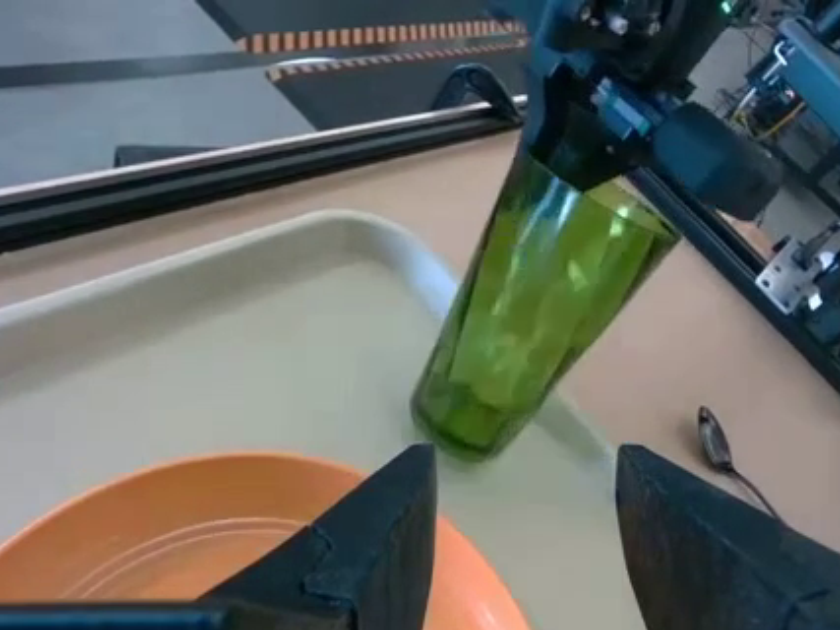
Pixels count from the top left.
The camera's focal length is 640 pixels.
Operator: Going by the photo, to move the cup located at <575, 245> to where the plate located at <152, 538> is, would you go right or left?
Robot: left
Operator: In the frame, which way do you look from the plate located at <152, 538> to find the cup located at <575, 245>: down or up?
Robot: up
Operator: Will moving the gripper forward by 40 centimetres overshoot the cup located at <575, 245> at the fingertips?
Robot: yes
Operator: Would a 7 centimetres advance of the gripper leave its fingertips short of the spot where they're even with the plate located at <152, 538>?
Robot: yes
